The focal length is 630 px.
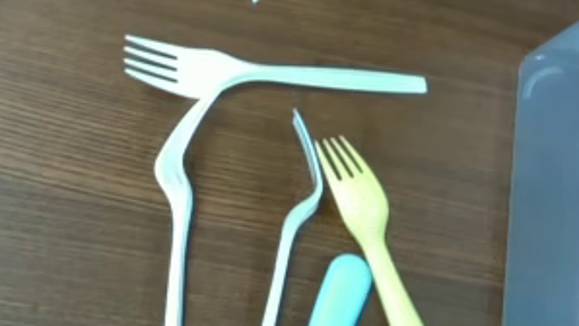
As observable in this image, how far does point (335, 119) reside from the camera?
1.117 ft

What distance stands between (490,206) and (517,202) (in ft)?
0.053

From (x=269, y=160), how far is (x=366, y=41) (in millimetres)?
90

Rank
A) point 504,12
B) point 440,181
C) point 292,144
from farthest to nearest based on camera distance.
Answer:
point 504,12 > point 440,181 > point 292,144

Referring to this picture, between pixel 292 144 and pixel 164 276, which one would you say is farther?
pixel 292 144

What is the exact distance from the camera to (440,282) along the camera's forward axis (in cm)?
33.6

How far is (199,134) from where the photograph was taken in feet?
1.032

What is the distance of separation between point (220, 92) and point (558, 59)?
182 mm

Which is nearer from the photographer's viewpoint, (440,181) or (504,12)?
(440,181)

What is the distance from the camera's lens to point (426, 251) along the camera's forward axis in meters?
0.338

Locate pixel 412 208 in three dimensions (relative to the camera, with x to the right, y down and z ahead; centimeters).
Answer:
(6.1, 2.3, 34.2)

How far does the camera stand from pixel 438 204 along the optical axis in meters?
0.347

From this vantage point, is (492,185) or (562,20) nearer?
(492,185)

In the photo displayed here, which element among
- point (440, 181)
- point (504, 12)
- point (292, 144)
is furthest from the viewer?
point (504, 12)

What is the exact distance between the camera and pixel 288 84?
0.337 meters

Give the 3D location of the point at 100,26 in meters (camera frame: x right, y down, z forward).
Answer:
(-0.097, -0.071, 0.312)

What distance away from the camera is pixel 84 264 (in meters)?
0.281

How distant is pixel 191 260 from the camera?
11.73 inches

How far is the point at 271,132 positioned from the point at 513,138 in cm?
13.8

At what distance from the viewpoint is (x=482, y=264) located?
13.62 inches

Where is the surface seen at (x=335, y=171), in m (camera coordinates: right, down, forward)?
(0.022, 0.004, 0.331)

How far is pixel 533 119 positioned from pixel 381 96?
86 mm

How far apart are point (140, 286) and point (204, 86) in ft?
0.345
